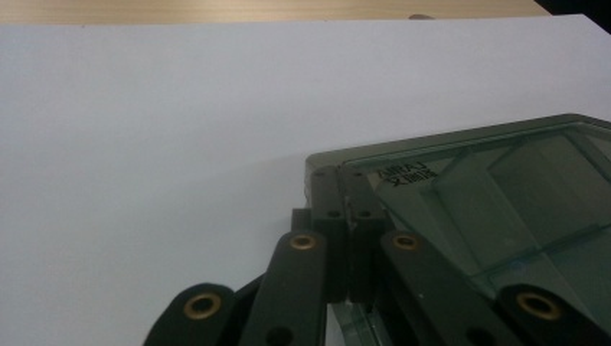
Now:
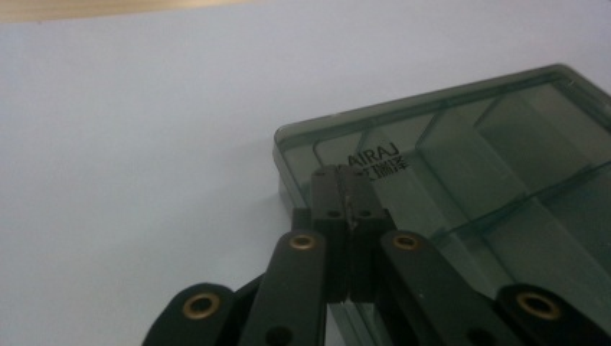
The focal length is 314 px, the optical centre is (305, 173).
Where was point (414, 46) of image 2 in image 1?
[434, 78]
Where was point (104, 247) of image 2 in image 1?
[135, 256]
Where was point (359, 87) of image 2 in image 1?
[380, 115]
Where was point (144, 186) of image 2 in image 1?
[175, 199]
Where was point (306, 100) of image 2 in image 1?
[329, 125]
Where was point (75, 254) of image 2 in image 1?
[109, 260]
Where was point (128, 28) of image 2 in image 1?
[164, 37]
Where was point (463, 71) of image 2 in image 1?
[479, 107]
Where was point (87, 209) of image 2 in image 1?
[120, 217]
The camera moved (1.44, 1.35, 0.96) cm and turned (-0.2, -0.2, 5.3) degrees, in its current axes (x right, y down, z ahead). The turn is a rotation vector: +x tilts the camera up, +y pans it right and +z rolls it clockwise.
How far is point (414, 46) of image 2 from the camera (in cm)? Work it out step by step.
Same point in image 1: (434, 78)
Lens distortion: small
Corrected for the turn = (434, 78) rotated by (0.2, 0.2, -5.3) degrees = (426, 65)
Disparity in y = 65 - 46 = 19 px
Pixels from centre = 65 - 173 = -108 px
Depth = (focal length · move down - pixels from centre · move ahead) / disparity = (314 · 1.35 - (-108) · 0.96) / 19 = (423.9 - (-103.68)) / 19 = 527.58 / 19 = 27.8 cm
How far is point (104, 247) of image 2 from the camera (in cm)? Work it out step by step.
Same point in image 1: (135, 256)
Lens distortion: small
Corrected for the turn = (135, 256) rotated by (0.2, 0.2, -5.3) degrees = (145, 270)
Disparity in x = 145 - 104 = 41 px
Pixels from centre = 145 - 305 = -160 px
Depth = (focal length · move right - pixels from centre · move ahead) / disparity = (314 · 1.44 - (-160) · 0.96) / 41 = (452.16 - (-153.6)) / 41 = 605.76 / 41 = 14.8 cm
